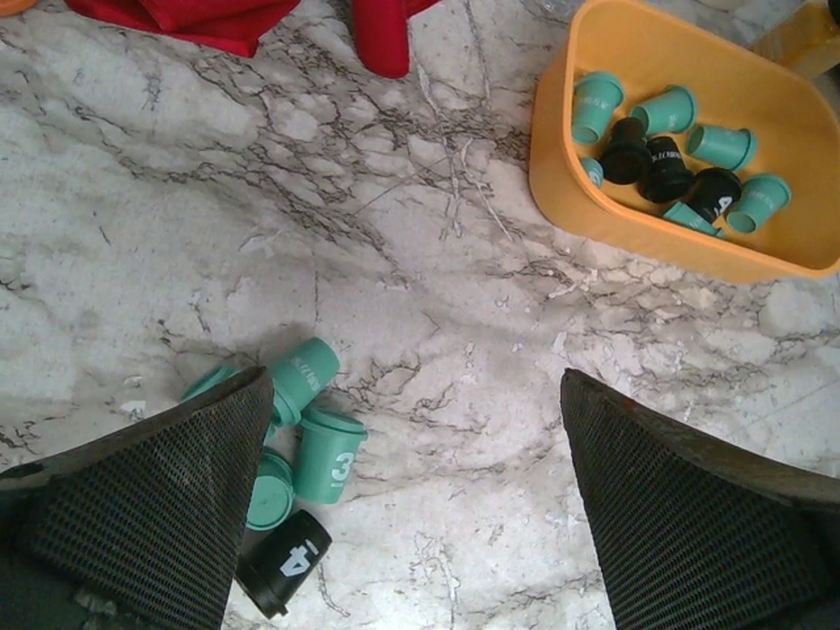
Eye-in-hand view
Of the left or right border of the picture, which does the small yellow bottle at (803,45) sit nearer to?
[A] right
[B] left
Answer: A
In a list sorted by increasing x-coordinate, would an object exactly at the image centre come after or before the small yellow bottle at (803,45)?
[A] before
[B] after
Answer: A
